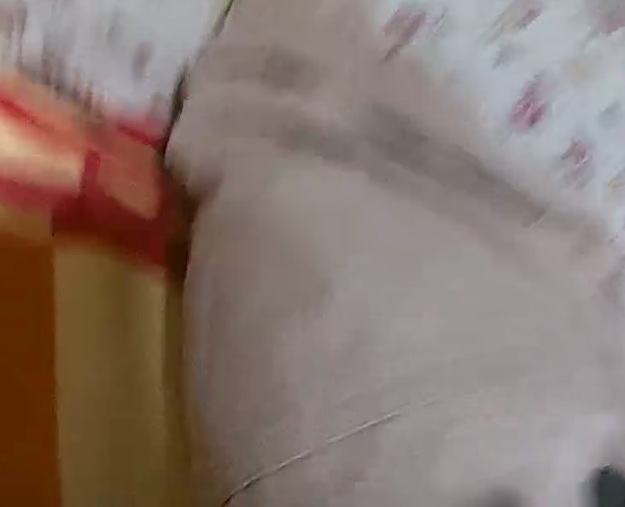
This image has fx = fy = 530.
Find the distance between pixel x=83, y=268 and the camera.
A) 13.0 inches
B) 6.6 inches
B
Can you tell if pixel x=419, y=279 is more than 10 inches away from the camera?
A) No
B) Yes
A
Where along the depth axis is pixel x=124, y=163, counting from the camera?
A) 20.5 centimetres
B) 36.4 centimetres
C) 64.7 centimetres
A
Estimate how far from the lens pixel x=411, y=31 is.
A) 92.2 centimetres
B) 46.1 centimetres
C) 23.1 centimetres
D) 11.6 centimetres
C
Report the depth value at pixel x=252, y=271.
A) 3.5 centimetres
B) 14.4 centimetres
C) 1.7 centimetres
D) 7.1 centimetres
B
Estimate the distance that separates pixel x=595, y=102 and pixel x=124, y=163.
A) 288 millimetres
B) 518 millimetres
A
